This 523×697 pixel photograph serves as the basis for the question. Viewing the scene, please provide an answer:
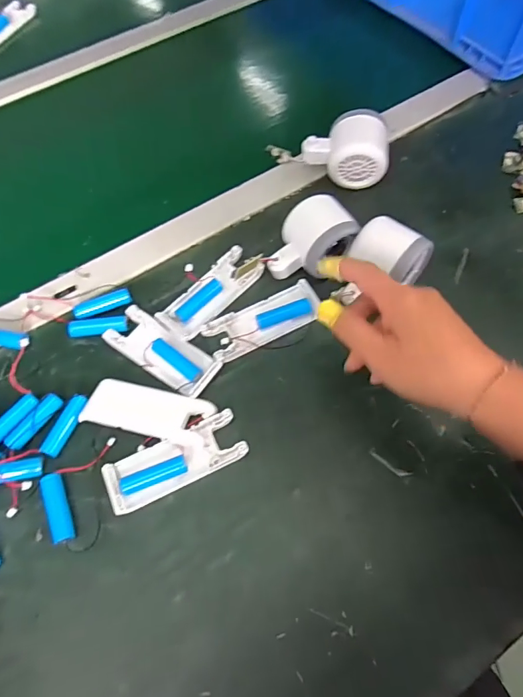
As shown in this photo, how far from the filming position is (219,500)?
33.3 cm

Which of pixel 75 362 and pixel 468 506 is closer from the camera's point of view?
pixel 468 506

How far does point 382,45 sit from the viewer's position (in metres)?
0.677

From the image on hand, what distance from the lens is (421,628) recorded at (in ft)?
0.961

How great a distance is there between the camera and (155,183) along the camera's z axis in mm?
861

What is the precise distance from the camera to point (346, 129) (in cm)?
43.9

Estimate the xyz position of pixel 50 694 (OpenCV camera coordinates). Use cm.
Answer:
(-13.5, 22.2, 28.5)

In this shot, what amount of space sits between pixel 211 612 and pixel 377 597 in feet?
0.373

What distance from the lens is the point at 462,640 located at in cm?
29.0

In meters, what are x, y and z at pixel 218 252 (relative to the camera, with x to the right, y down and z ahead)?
(-0.043, -0.094, 0.434)

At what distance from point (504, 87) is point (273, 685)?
63.9cm

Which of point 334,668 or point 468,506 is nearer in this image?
point 334,668

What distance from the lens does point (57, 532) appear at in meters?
0.319

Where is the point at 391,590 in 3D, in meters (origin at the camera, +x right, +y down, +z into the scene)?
(0.088, 0.165, 0.303)

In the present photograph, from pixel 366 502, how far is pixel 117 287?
0.959ft

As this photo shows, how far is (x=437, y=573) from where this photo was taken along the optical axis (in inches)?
12.16

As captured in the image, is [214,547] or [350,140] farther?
[350,140]

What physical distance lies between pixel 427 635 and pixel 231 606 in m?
0.131

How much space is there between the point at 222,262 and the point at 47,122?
0.483 m

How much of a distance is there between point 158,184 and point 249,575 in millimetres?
755

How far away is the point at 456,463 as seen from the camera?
339mm

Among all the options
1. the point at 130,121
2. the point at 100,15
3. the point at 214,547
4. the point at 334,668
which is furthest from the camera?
the point at 100,15

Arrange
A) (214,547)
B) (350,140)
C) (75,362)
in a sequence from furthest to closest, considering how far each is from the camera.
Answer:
1. (350,140)
2. (75,362)
3. (214,547)
